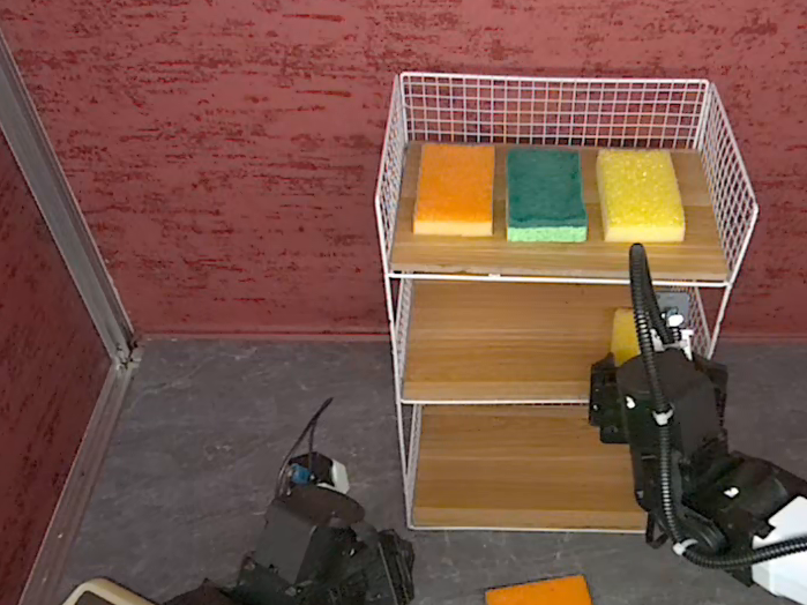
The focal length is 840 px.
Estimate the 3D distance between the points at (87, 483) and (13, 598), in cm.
17.2
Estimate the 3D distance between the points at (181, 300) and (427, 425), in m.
0.43
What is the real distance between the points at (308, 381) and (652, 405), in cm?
71.2
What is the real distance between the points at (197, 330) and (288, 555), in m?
0.80
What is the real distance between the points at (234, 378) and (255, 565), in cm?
65.6
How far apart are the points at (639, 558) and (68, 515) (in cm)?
74.3
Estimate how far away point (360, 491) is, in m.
1.07
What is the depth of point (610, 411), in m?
0.73
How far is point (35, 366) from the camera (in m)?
1.05
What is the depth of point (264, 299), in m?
1.23
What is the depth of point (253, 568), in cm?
59.4
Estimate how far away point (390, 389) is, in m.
0.84
